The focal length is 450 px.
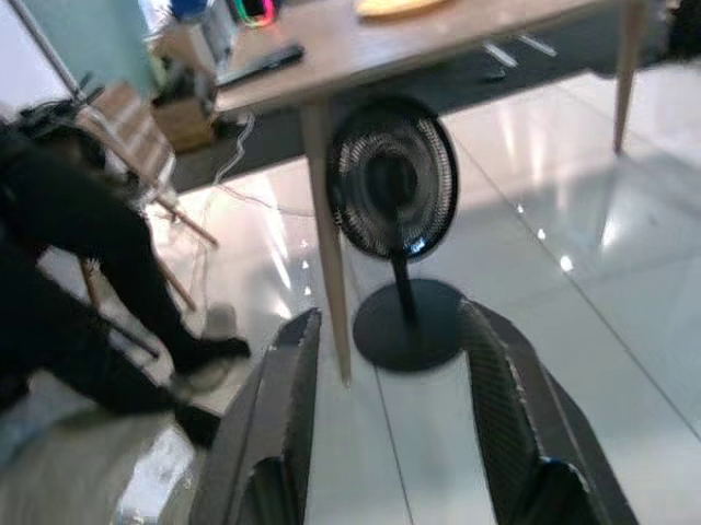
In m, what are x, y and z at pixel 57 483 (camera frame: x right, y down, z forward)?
(-0.404, 0.306, 0.611)

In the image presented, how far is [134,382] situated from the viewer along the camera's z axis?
86.2 centimetres

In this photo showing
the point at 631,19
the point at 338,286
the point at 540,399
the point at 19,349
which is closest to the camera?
the point at 540,399

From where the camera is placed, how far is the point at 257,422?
69mm

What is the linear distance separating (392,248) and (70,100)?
92.3 cm

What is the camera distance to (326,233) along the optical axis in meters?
0.857

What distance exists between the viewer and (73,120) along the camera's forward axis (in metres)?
1.028

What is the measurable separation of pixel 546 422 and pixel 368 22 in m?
0.882

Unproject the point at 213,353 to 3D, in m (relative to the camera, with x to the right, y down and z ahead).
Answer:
(-0.366, 0.244, 1.169)

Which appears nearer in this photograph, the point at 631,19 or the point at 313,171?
the point at 313,171

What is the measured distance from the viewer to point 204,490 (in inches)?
2.43

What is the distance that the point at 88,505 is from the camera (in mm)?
576

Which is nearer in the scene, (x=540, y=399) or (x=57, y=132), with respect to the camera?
(x=540, y=399)

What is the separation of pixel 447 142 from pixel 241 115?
0.428m

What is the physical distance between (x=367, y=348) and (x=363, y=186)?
1.481 feet

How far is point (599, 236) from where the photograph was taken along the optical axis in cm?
122.2

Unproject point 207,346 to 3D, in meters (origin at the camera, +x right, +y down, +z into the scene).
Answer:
(-0.378, 0.223, 1.163)

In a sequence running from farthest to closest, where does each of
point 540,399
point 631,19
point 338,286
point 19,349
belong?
point 631,19 > point 338,286 > point 19,349 > point 540,399

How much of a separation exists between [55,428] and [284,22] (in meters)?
0.940

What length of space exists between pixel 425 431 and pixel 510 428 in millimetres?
922

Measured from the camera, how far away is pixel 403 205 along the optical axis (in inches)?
33.89

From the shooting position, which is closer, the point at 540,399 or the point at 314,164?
the point at 540,399

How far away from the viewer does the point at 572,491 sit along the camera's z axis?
2.49 inches
